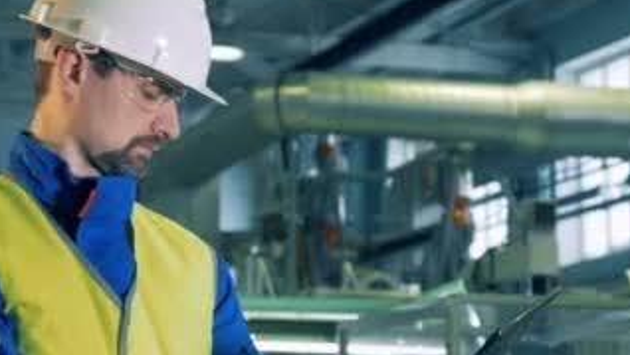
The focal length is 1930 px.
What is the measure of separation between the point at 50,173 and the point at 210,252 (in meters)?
0.27

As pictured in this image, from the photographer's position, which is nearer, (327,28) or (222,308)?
(222,308)

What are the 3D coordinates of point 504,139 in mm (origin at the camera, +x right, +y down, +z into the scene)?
(1212, -241, 12355)

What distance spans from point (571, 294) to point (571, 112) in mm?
1681

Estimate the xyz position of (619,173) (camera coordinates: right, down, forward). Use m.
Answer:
(2.75, -0.04, 17.45)

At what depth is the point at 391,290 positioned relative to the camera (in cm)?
1439

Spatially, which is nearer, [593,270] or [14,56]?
[593,270]

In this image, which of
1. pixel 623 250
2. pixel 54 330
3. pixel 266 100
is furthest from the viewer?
pixel 623 250

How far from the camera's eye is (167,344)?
2230 mm

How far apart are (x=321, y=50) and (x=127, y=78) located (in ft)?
51.9

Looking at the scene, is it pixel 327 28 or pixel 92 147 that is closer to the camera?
pixel 92 147

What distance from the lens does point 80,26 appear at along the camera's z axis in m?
2.23

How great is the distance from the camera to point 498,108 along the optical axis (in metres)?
12.2

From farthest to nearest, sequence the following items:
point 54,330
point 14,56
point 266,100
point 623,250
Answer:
1. point 14,56
2. point 623,250
3. point 266,100
4. point 54,330

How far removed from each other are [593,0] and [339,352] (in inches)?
289

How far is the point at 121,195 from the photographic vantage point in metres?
2.20

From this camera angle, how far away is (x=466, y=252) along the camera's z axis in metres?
14.2

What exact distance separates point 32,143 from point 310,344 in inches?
414

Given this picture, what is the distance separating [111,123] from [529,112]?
33.2ft

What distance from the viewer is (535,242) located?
11.5m

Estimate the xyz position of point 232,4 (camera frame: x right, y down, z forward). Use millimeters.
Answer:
(-818, -1714, 19213)

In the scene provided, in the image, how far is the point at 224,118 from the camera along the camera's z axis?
13011 mm

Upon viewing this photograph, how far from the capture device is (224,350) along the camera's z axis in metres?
2.40
